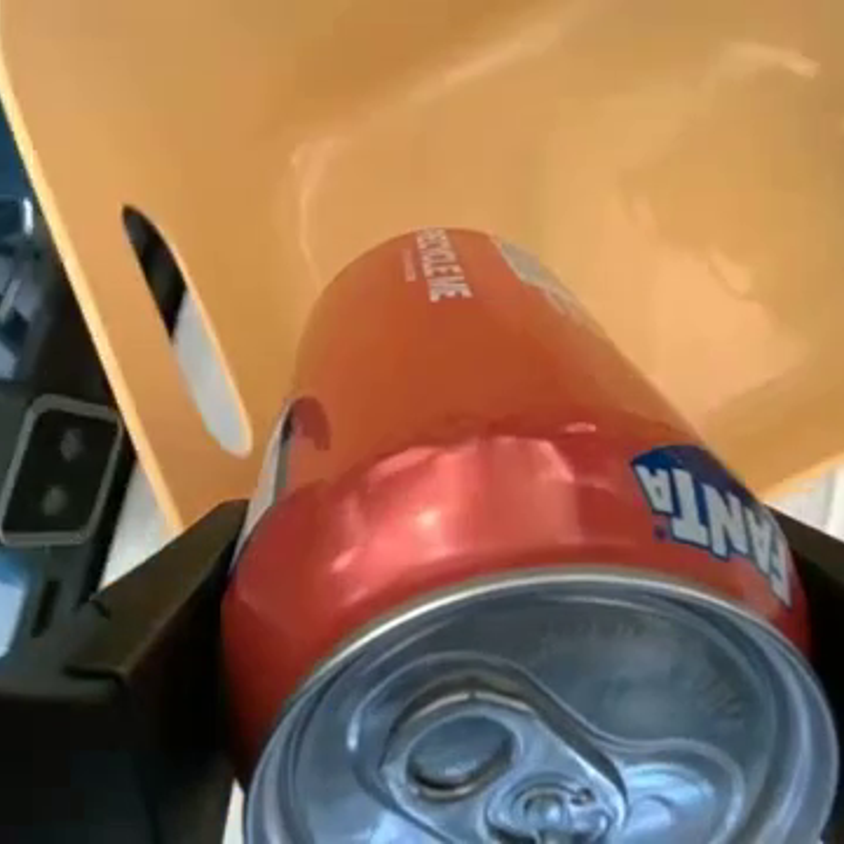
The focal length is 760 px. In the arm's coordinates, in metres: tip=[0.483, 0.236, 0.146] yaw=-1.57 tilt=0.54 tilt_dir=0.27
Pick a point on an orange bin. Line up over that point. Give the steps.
Orange bin: at (636, 132)
Going straight down, the gripper lands at: (515, 553)
Error right in the picture ≈ 0.033 m
Error up in the picture ≈ 0.131 m
Picture right, in the arm's axes = (cos(yaw), sin(yaw)) = (cos(-1.57), sin(-1.57)) = (0.001, -1.000)
Picture up, in the arm's axes = (-sin(yaw), cos(yaw)) = (1.000, 0.001)
Move = error right * picture right + error up * picture up = 0.033 * (0.001, -1.000) + 0.131 * (1.000, 0.001) = (0.131, -0.033) m
Goal = tip + move = (0.483, 0.236) + (0.131, -0.033) = (0.614, 0.203) m
Length of the move = sqrt(0.131^2 + (-0.033)^2) = 0.135 m
Lined up already (within 0.02 m)? 0.135 >= 0.02, so no
